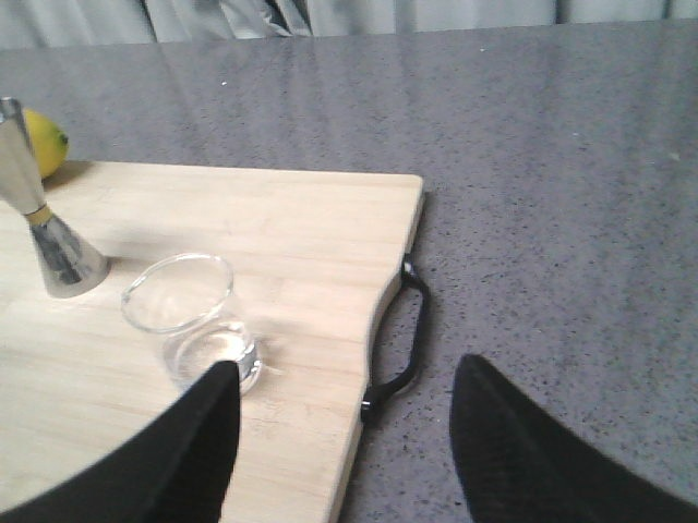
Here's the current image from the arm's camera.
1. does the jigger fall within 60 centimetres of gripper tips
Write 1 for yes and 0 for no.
1
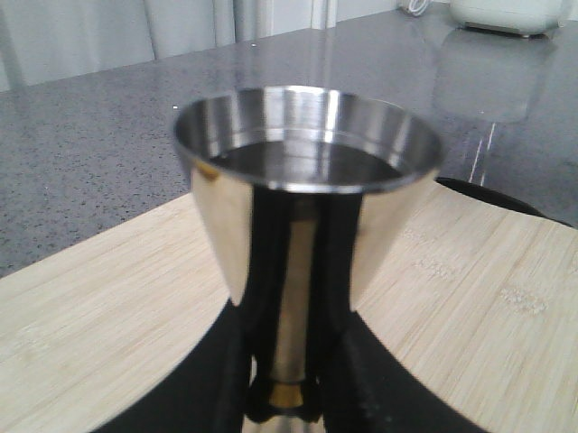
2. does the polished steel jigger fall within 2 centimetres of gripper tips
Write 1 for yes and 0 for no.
0
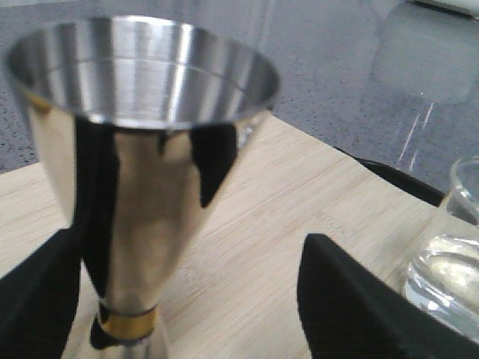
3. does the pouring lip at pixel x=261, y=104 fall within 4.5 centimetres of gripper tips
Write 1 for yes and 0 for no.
0
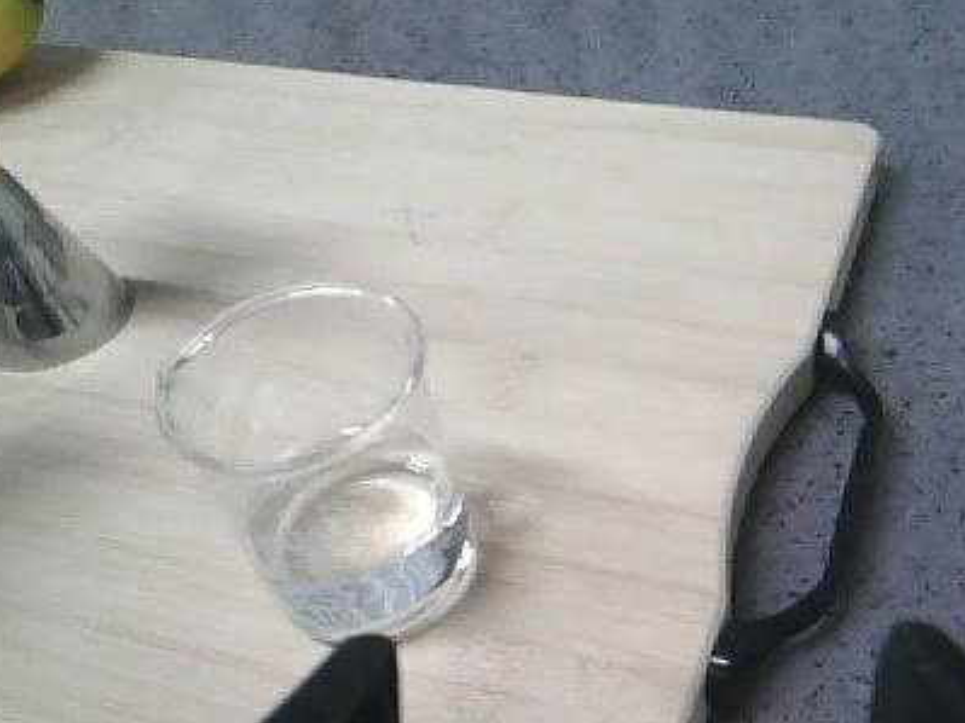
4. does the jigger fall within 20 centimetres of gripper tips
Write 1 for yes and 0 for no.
0
